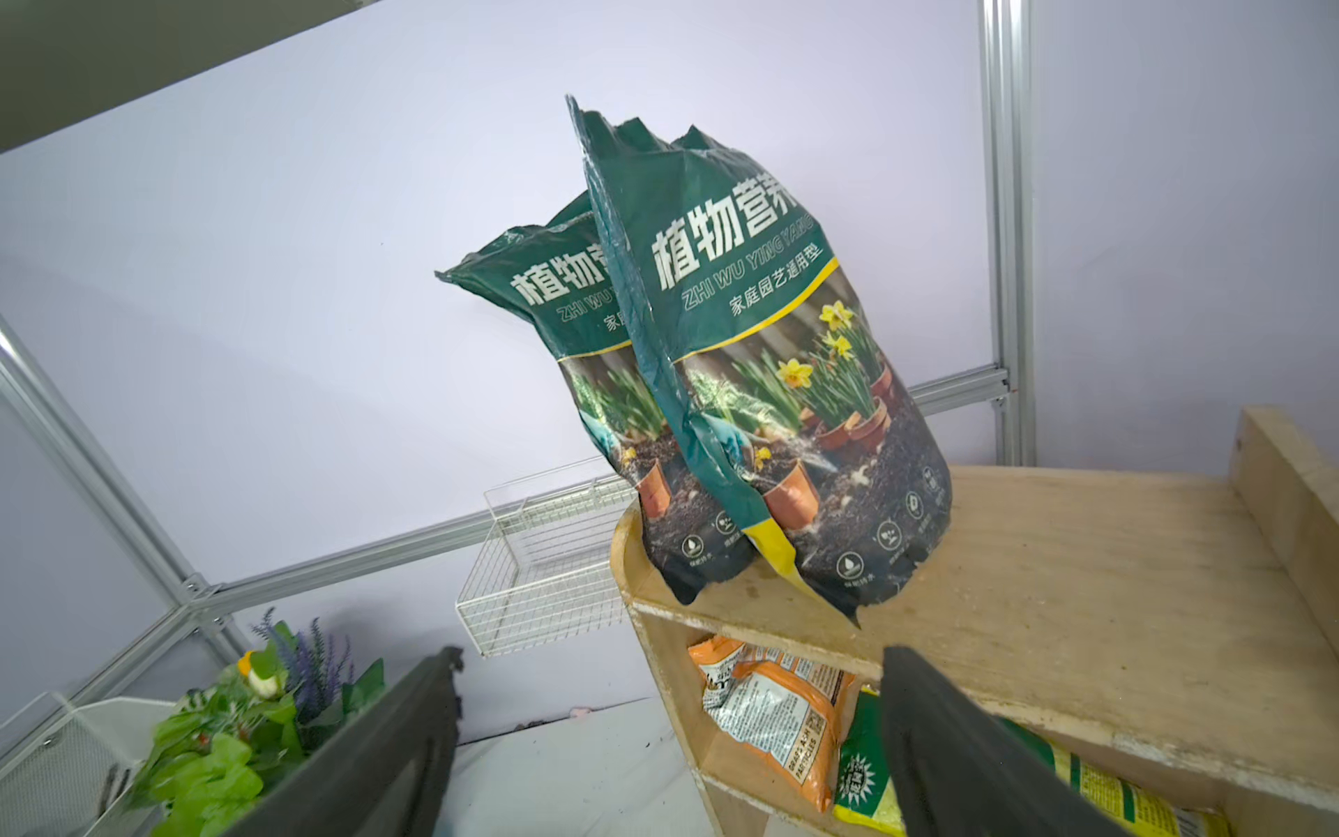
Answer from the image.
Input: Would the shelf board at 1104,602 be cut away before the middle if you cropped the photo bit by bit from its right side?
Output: yes
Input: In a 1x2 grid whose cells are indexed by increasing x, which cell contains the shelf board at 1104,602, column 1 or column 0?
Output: column 1
